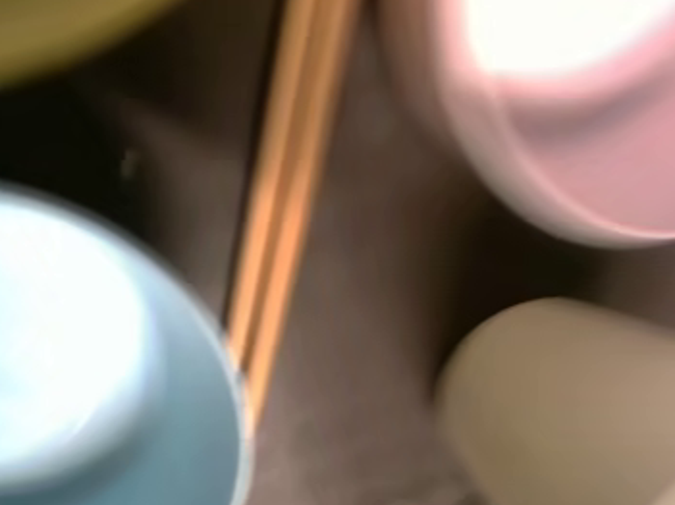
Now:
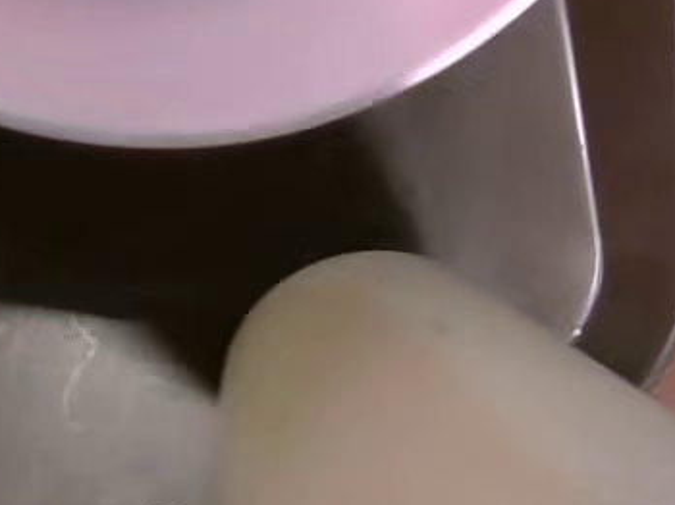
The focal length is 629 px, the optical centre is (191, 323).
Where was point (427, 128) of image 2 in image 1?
[617, 258]
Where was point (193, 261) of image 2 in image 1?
[465, 308]
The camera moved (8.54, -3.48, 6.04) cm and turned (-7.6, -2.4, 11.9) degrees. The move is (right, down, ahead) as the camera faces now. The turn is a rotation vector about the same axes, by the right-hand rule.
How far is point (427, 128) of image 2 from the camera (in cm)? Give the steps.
Match in image 1: (617, 258)
Lens distortion: small
With the camera's turn undone = (617, 258) rotated by (7.6, 2.4, -11.9) degrees = (638, 73)
Parallax in x = 638 - 427 = 211 px
Pixels from centre = 638 - 191 = 447 px
Depth = (focal length · move right - pixels from centre · move ahead) / parallax = (629 · 8.54 - 447 · 6.04) / 211 = (5371.66 - 2699.88) / 211 = 2671.78 / 211 = 12.7 cm
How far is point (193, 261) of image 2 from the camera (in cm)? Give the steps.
Match in image 1: (465, 308)
Lens distortion: small
With the camera's turn undone = (465, 308) rotated by (7.6, 2.4, -11.9) degrees = (484, 162)
Parallax in x = 484 - 193 = 291 px
Pixels from centre = 484 - 191 = 293 px
Depth = (focal length · move right - pixels from centre · move ahead) / parallax = (629 · 8.54 - 293 · 6.04) / 291 = (5371.66 - 1769.72) / 291 = 3601.94 / 291 = 12.4 cm
